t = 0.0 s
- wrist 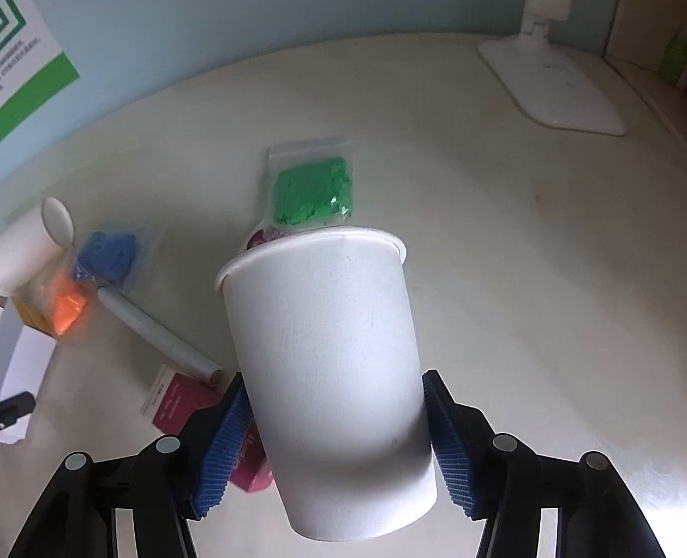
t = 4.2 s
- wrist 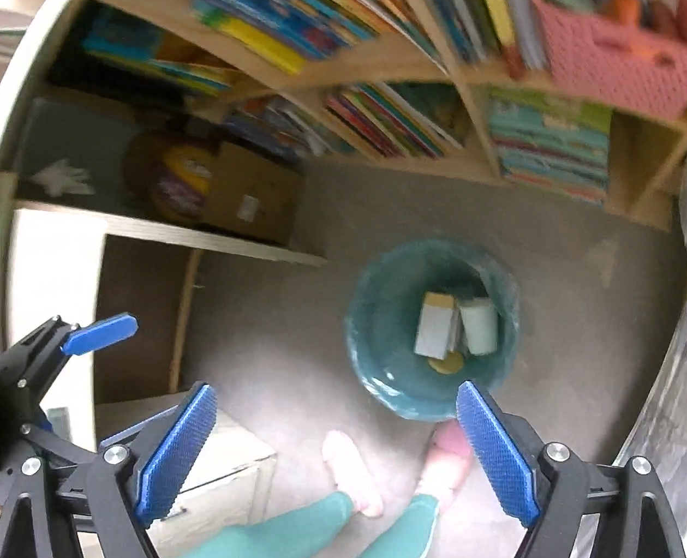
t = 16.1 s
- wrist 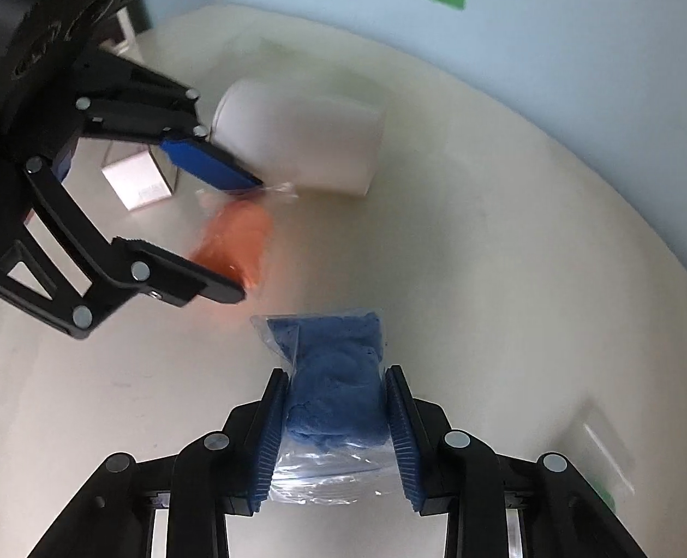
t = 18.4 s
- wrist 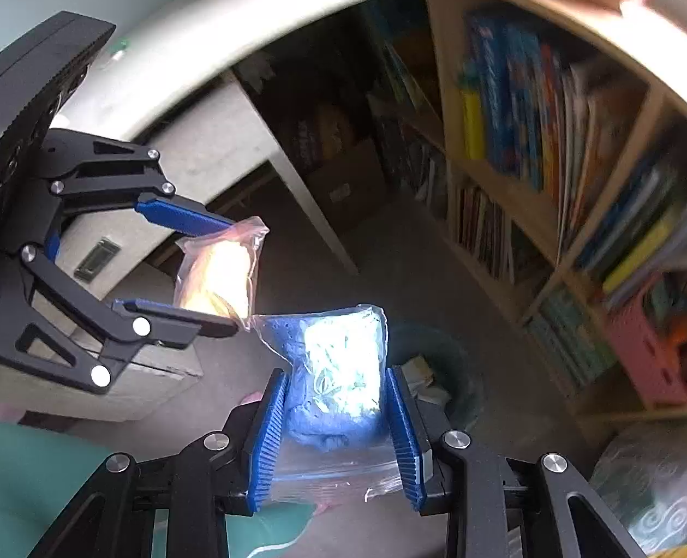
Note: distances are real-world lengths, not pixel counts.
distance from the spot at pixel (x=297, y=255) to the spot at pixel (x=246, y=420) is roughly 37.0 inches
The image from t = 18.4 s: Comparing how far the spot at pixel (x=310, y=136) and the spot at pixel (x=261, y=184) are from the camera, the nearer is the spot at pixel (x=310, y=136).
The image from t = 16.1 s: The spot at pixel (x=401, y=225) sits 8.0 inches from the camera.
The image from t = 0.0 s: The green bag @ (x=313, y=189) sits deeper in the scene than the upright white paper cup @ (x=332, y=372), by 4.2 inches.
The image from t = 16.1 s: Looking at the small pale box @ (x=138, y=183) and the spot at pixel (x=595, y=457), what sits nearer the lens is the spot at pixel (x=595, y=457).
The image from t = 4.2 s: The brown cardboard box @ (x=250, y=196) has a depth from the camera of 29.7 inches.
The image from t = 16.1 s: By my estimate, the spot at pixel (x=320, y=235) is 7.9 inches from the camera.
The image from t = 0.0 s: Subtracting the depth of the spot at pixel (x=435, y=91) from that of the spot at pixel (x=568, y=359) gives -4.0 inches.
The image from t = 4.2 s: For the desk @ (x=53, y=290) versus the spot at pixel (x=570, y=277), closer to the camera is the desk @ (x=53, y=290).
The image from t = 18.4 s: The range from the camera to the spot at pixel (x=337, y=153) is 29.0 inches.
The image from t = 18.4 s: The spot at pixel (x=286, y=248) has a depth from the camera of 40.6 inches.
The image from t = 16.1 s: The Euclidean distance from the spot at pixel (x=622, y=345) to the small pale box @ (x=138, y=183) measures 13.2 inches.
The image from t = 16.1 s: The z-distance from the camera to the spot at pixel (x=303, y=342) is 5.0 inches.
